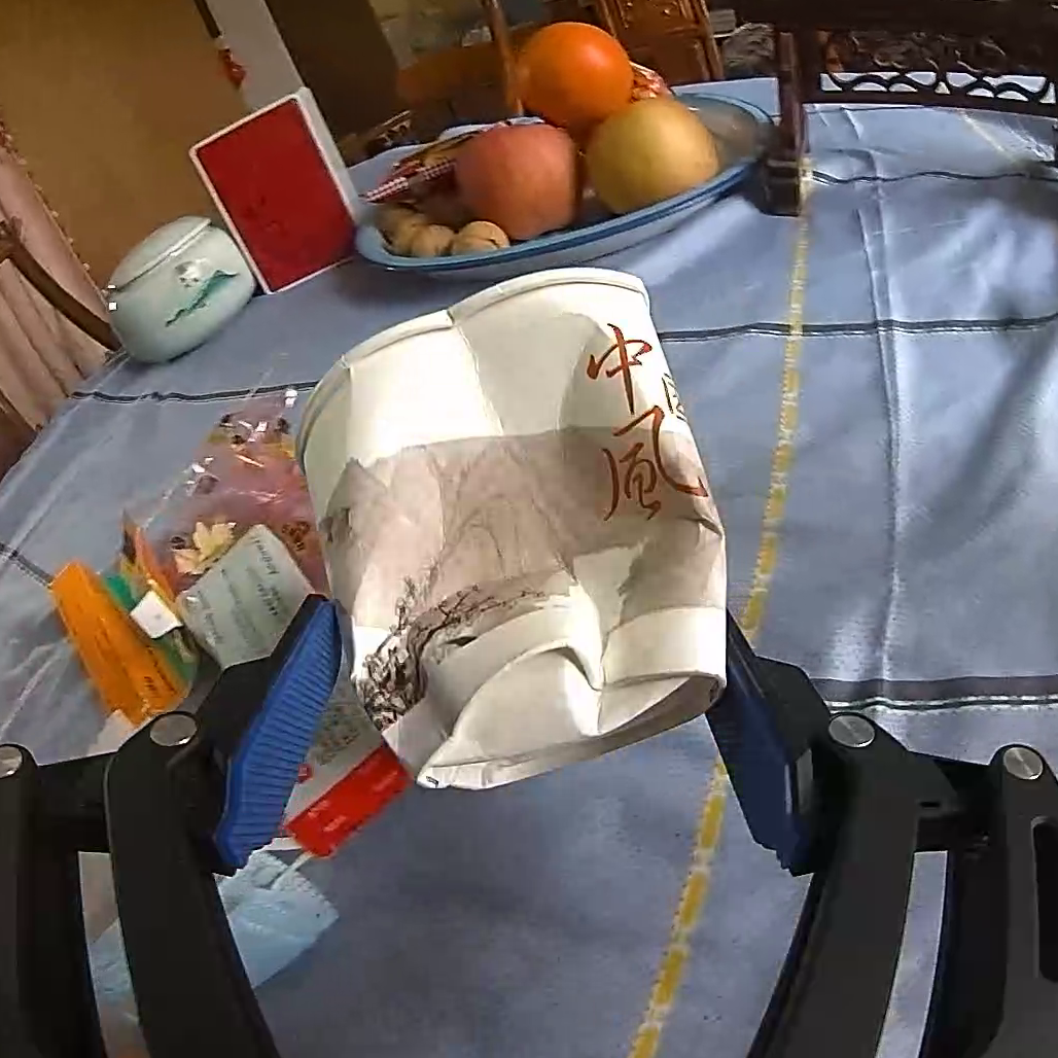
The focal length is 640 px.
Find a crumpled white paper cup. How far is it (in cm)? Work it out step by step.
Pixel: (523, 524)
Endpoints: (331, 588), (705, 472)
Apparent size = sqrt((705 - 331)^2 + (588 - 472)^2) = 392 px
Real size: about 6.8 cm
Depth = focal length * real size / apparent size = 640 * 6.8 / 392 = 11.1 cm
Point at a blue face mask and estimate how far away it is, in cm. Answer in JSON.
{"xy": [275, 920], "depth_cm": 11.7}
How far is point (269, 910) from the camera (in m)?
0.117
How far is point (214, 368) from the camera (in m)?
0.420
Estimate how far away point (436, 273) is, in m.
0.363
